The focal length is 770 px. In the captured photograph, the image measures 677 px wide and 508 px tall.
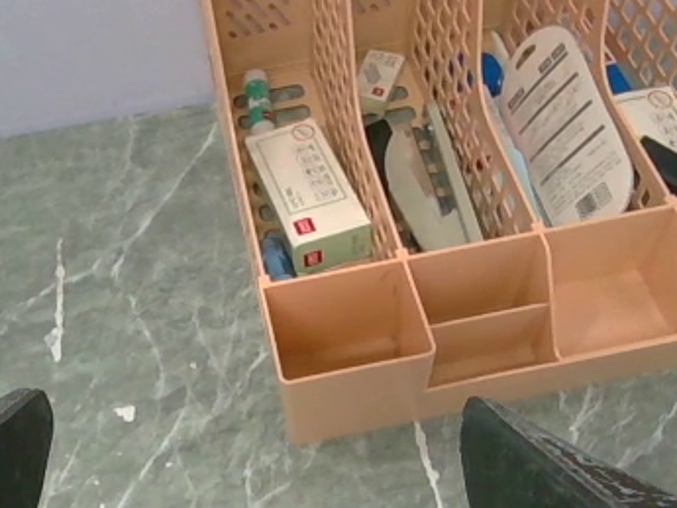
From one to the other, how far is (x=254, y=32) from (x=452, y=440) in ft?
1.122

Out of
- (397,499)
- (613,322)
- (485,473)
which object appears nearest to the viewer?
(485,473)

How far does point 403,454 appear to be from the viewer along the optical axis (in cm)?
46.4

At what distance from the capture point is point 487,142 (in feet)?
1.644

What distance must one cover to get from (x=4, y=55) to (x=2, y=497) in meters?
0.534

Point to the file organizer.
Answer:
(499, 138)

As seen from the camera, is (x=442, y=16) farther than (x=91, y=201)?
No

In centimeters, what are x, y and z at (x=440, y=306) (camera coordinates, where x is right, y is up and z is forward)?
(6.1, -3.3, 47.4)

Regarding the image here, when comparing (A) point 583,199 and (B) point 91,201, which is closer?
(A) point 583,199

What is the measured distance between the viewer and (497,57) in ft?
2.068

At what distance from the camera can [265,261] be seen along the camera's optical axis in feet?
1.650

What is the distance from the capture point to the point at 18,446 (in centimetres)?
12.4

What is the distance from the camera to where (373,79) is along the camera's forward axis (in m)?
0.622

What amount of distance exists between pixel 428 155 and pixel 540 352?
0.539ft

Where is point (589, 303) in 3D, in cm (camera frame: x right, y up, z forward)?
(15.6, -3.2, 49.7)

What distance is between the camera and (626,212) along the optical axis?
50.3 cm

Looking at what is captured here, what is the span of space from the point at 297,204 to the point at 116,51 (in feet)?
0.667

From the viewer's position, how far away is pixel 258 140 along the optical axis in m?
0.560
